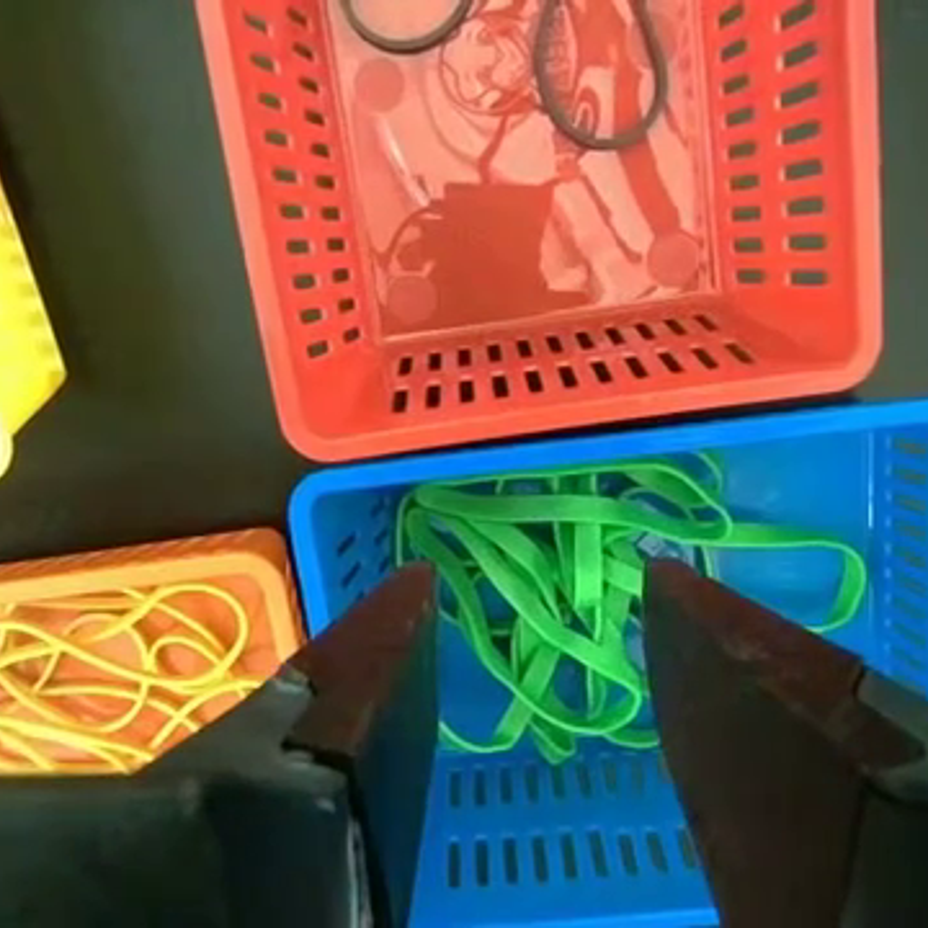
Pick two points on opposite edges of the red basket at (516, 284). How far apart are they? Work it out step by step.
Actual span ≈ 11.5 cm
Opposite edges: (239, 231), (876, 219)
Apparent span = √((876 - 239)² + (231 - 219)²) = 637 px
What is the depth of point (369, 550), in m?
0.20
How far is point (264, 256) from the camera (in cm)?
15.3
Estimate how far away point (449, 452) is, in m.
0.16
